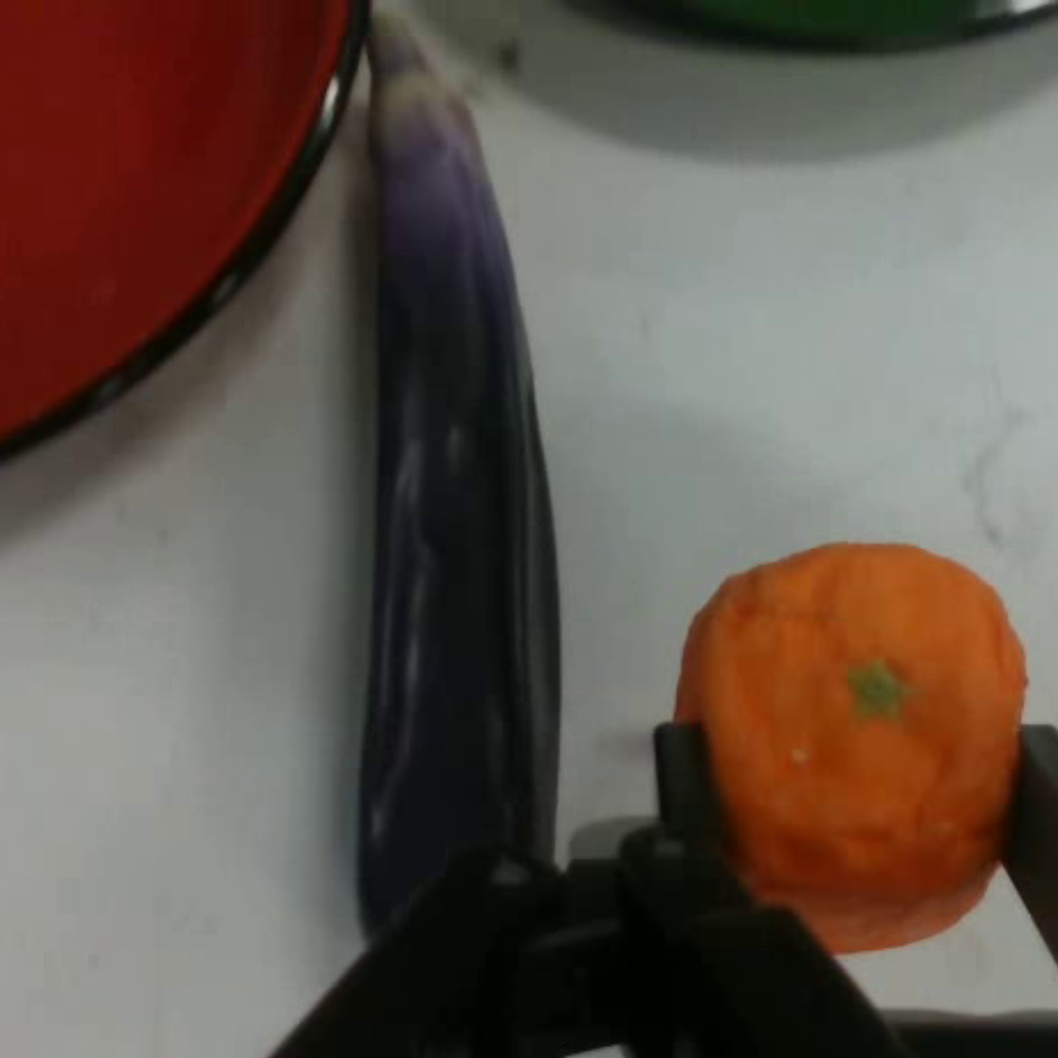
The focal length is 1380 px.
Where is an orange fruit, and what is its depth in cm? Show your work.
Pixel: (858, 732)
Endpoints: (795, 555), (952, 923)
Apparent size = √((952 - 795)² + (923 - 555)²) = 400 px
Physical size ≈ 5.1 cm
Distance = focal length × physical size / apparent size = 1380 × 5.1 / 400 = 17.6 cm
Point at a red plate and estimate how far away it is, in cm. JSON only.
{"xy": [58, 206], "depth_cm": 32.4}
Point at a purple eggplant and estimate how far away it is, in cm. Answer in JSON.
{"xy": [458, 595], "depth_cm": 26.6}
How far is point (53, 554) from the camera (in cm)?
30.9
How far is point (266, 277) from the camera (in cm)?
32.0
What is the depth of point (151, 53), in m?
0.330
